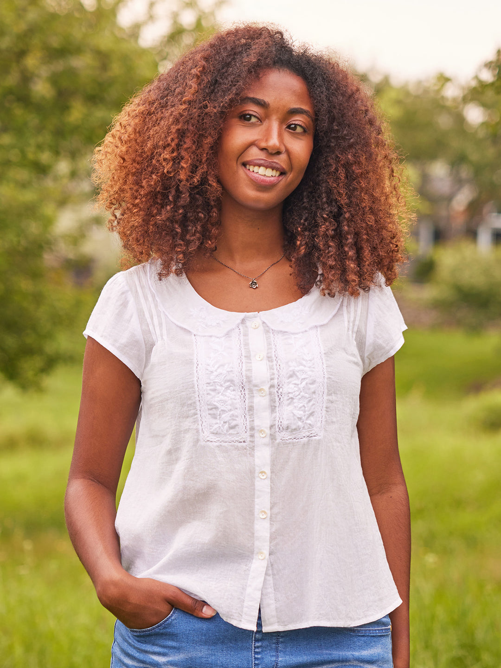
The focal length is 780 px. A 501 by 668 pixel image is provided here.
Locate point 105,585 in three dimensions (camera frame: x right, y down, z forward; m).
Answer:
(-0.29, 0.51, 1.58)

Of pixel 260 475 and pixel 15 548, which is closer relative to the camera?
pixel 260 475

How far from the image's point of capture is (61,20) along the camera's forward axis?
7102mm

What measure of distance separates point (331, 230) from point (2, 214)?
5.37 m

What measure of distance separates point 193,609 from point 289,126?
3.52 ft

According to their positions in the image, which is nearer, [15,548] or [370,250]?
[370,250]

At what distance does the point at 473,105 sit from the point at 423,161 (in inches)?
1077

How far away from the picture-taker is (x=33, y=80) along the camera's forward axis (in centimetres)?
722

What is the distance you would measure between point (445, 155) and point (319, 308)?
30.8 meters

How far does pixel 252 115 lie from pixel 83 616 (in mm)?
3356

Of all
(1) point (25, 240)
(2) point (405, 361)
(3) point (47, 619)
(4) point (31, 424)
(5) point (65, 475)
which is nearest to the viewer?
(3) point (47, 619)

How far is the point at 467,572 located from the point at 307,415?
13.1ft

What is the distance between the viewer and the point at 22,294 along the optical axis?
746 cm

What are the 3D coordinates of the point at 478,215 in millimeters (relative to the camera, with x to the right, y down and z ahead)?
(10903, -5702, 37469)

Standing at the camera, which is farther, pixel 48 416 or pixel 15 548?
pixel 48 416

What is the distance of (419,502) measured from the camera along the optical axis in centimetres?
851

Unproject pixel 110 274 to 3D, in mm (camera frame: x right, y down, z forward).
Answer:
(-4302, -1813, 23969)

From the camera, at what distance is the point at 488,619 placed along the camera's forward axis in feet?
12.5

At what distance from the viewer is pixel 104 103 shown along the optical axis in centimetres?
718

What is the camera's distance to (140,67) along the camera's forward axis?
7180 millimetres

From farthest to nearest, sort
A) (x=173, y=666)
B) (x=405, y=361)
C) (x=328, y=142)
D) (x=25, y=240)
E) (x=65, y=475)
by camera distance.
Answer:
(x=405, y=361), (x=65, y=475), (x=25, y=240), (x=328, y=142), (x=173, y=666)

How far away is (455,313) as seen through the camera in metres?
22.3

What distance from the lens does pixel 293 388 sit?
1644 mm
